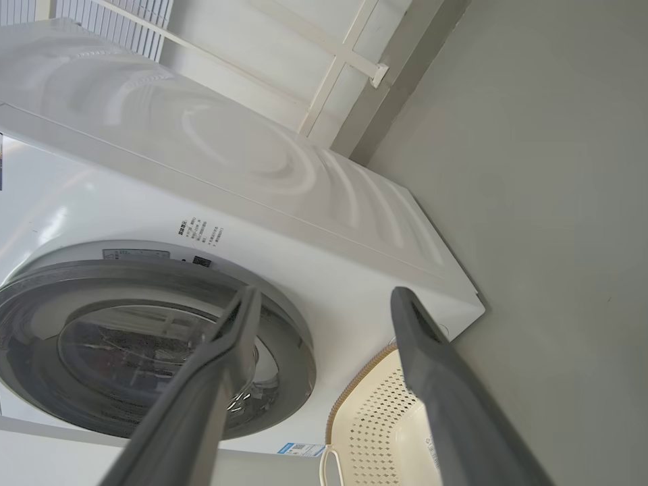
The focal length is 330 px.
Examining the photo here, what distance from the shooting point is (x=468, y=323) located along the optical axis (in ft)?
1.810

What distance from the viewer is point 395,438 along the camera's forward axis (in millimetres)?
627

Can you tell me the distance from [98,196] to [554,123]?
26.28 inches

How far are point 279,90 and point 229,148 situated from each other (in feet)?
2.297

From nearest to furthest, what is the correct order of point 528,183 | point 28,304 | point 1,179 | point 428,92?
point 1,179 < point 28,304 < point 528,183 < point 428,92

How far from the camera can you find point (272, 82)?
1.082m

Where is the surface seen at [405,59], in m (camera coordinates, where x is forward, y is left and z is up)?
(0.964, -0.236, 0.533)

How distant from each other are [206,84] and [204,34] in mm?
143

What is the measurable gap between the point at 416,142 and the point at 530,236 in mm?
462

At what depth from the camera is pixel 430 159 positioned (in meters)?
0.821

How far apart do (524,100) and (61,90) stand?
74.0cm

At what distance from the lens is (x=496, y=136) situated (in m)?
0.654

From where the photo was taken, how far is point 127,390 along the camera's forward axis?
0.569m

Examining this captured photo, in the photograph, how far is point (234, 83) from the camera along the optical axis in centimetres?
107.1

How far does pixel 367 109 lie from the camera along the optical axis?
3.524 ft

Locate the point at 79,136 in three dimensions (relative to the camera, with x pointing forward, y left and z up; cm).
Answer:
(34.1, 26.1, 11.4)

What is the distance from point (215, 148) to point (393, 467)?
2.046 feet

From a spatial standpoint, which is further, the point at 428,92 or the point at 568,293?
the point at 428,92

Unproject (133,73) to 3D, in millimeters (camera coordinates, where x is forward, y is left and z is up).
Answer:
(540, 321, 285)

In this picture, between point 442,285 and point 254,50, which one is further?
point 254,50

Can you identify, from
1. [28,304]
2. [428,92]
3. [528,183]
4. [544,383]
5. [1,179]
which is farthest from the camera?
[428,92]

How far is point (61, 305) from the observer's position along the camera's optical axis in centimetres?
39.7

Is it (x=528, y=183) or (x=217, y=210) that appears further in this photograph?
(x=528, y=183)
